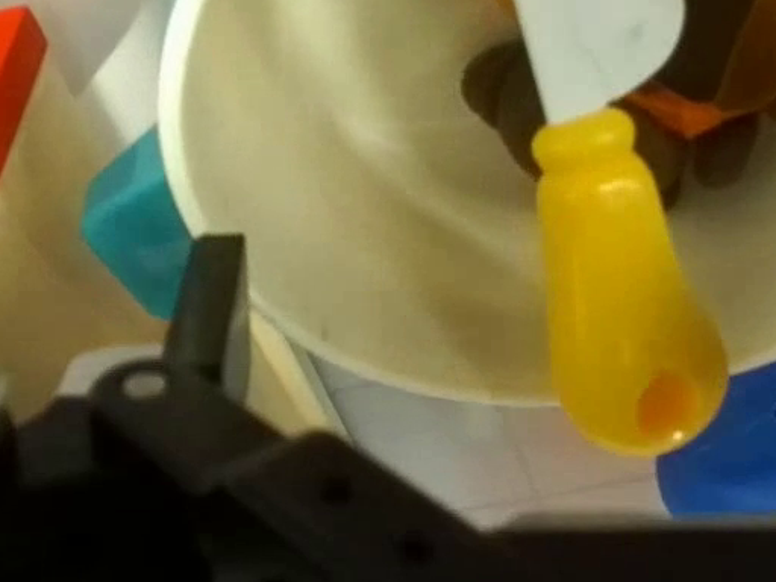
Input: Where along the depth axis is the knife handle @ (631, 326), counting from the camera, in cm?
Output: 16.9 centimetres
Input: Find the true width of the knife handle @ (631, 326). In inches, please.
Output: 0.8 inches
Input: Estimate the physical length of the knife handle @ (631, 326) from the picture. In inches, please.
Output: 2.1 inches
